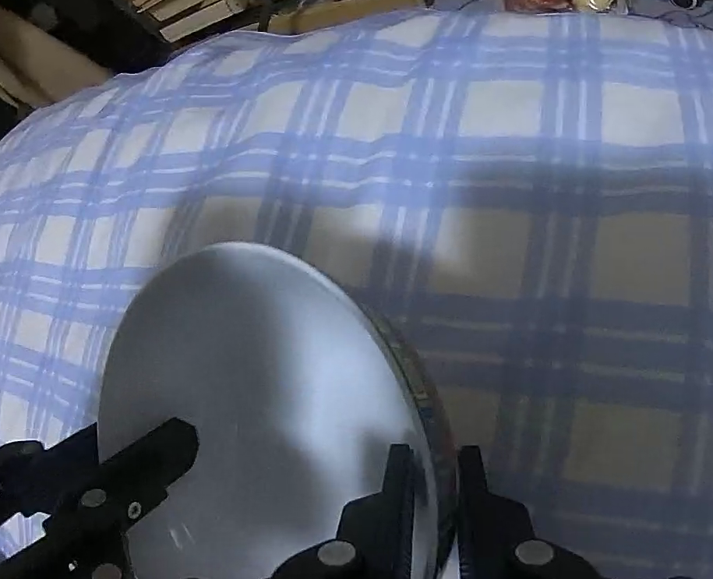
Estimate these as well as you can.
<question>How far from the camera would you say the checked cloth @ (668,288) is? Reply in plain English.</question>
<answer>Relative to the camera, the checked cloth @ (668,288) sits at a depth of 11.1 cm.</answer>
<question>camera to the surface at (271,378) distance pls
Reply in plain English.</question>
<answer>The z-distance from the camera to the surface at (271,378) is 14.3 cm.</answer>
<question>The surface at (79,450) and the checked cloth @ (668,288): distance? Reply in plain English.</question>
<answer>A straight line from the surface at (79,450) to the checked cloth @ (668,288) would be 17.8 cm long.</answer>
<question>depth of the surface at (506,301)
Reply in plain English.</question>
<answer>Along the camera's viewing axis, the surface at (506,301) is 13.3 cm out.</answer>
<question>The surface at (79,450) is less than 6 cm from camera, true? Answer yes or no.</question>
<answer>no</answer>
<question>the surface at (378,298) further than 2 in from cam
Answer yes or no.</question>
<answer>yes</answer>
